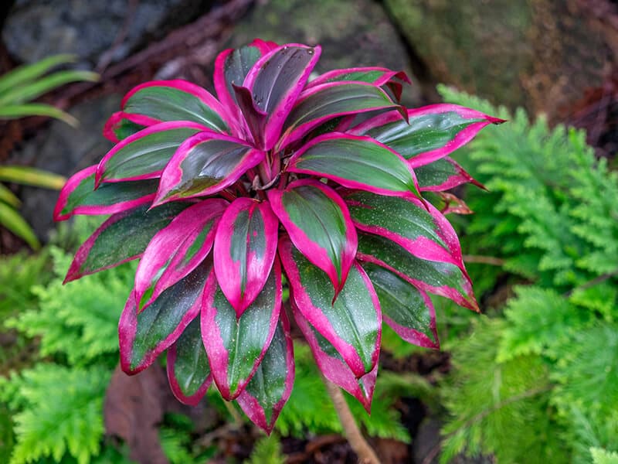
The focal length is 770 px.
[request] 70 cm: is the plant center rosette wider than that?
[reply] No.
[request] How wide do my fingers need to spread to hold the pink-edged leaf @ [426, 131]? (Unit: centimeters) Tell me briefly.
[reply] 5.7 cm
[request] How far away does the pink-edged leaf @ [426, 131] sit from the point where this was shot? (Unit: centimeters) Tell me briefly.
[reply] Maybe 78.9 cm.
